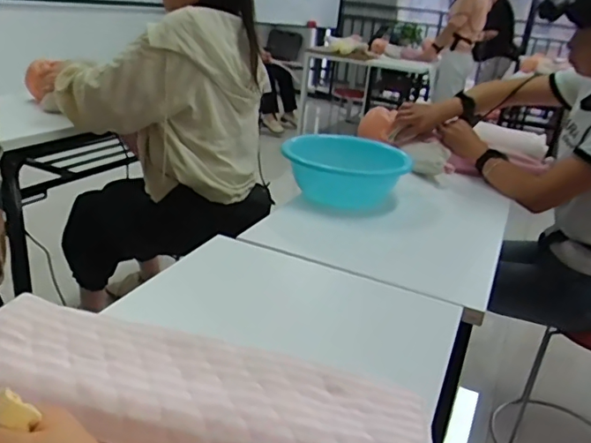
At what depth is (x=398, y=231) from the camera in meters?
1.109

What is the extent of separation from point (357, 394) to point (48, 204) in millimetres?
1380

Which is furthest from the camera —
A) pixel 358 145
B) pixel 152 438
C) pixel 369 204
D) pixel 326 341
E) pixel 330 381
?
pixel 358 145

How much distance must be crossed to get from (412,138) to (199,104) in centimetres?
54.7

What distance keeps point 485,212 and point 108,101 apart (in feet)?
2.998

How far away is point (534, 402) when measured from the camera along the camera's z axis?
174.4 centimetres

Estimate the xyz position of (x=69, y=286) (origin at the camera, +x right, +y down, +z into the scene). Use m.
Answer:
(-0.701, 0.201, 1.615)

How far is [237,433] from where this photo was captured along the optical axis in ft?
1.399

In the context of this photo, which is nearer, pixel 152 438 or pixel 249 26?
pixel 152 438

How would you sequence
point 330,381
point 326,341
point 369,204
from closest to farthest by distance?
point 330,381 < point 326,341 < point 369,204

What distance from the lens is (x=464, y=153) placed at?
4.285 feet

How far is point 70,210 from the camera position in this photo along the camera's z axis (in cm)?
160.3

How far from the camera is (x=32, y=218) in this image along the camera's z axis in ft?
5.144

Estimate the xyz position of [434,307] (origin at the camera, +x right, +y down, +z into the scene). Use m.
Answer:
(0.196, 0.121, 0.734)

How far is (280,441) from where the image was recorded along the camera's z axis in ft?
1.387

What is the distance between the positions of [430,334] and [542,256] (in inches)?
31.82

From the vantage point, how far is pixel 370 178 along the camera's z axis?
0.985 m

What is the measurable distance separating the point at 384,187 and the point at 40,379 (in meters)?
0.712

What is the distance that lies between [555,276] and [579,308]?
9.6 centimetres

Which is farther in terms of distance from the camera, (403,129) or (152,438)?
(403,129)

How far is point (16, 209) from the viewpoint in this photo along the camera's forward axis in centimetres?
125.9

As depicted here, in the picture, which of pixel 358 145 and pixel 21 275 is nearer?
pixel 358 145

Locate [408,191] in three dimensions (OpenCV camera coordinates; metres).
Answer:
(0.239, -0.062, 1.101)
